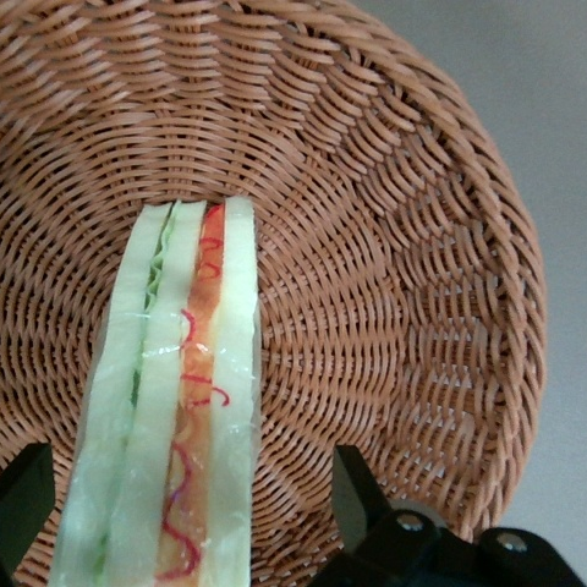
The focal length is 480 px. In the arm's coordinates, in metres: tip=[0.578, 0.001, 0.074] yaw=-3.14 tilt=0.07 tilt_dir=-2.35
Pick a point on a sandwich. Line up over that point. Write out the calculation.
Sandwich: at (174, 404)
Where the gripper would land: (196, 451)
Offset right in the picture ≈ -0.006 m
Offset up in the picture ≈ 0.024 m
Picture right, in the arm's axes = (cos(yaw), sin(yaw)) = (cos(-3.14), sin(-3.14)) = (-1.000, -0.002)
Picture up, in the arm's axes = (-sin(yaw), cos(yaw)) = (0.002, -1.000)
Move = offset right × picture right + offset up × picture up = -0.006 × (-1.000, -0.002) + 0.024 × (0.002, -1.000) = (0.006, -0.024) m
Target = tip + move = (0.578, 0.001) + (0.006, -0.024) = (0.584, -0.023) m
Distance to move = √(0.006² + (-0.024)²) = 0.025 m
Lined up before the move (within 0.02 m)? 0.025 ≥ 0.02, so no
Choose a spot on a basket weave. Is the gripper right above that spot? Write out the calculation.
Basket weave: at (388, 245)
Where the gripper would land: (196, 451)
Offset right in the picture ≈ 0.087 m
Offset up in the picture ≈ 0.070 m
Picture right, in the arm's axes = (cos(yaw), sin(yaw)) = (cos(-3.14), sin(-3.14)) = (-1.000, -0.002)
Picture up, in the arm's axes = (-sin(yaw), cos(yaw)) = (0.002, -1.000)
Move = offset right × picture right + offset up × picture up = 0.087 × (-1.000, -0.002) + 0.070 × (0.002, -1.000) = (-0.087, -0.070) m
Target = tip + move = (0.578, 0.001) + (-0.087, -0.070) = (0.491, -0.069) m
Distance to move = √((-0.087)² + (-0.070)²) = 0.112 m
Lined up (within 0.02 m)? 0.112 ≥ 0.02, so no
